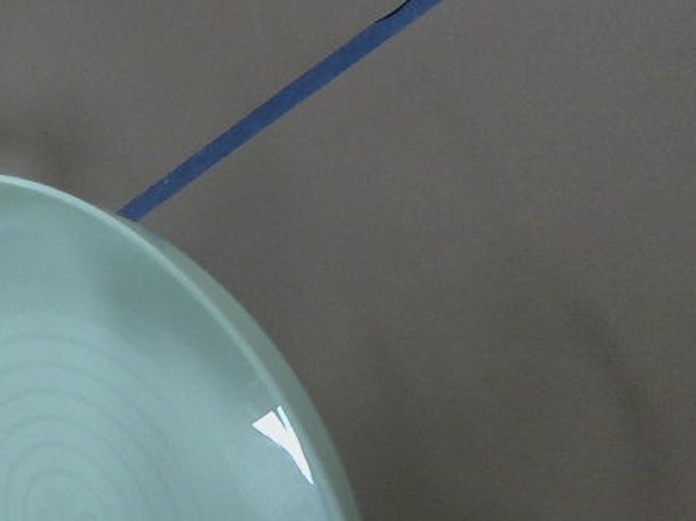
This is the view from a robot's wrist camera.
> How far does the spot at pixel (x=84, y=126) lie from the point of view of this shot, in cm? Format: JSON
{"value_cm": 33.7}
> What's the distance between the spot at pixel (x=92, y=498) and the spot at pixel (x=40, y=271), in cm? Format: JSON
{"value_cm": 6.4}
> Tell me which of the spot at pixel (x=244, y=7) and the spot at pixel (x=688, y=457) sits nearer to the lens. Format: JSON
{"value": "spot at pixel (x=688, y=457)"}
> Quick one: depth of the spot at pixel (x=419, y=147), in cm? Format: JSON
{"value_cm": 26.2}
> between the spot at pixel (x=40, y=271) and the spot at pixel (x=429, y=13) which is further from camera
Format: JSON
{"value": "spot at pixel (x=429, y=13)"}
